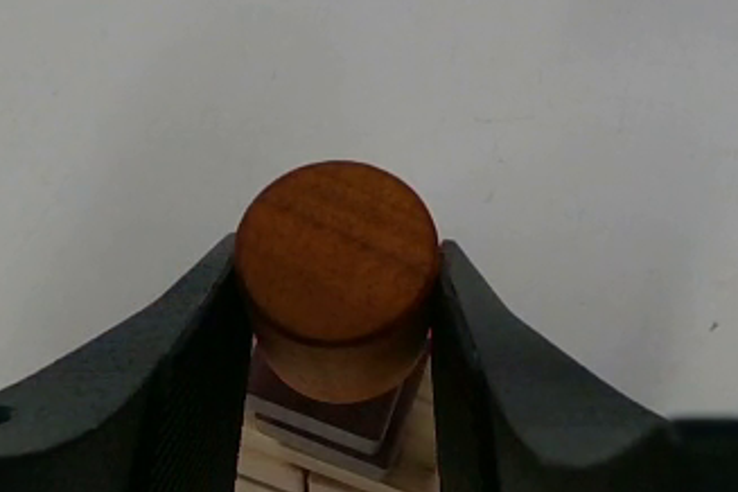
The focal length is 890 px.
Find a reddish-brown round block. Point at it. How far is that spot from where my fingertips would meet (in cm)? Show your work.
Where the fingertips would meet: pixel (340, 260), depth ≈ 14.9 cm
Reddish-brown round block: pixel (337, 256), depth ≈ 12.6 cm
Ahead = object depth − fingertip depth = 12.6 − 14.9 = -2.3 cm
Right of the fingertips ≈ 0.0 cm
Down from the fingertips ≈ -0.3 cm
Distance = √(ahead² + right² + down²) = √((-2.3)² + 0.0² + (-0.3)²) = 2.3 cm
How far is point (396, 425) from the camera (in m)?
0.19
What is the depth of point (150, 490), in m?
0.09
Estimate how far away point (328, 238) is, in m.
0.13
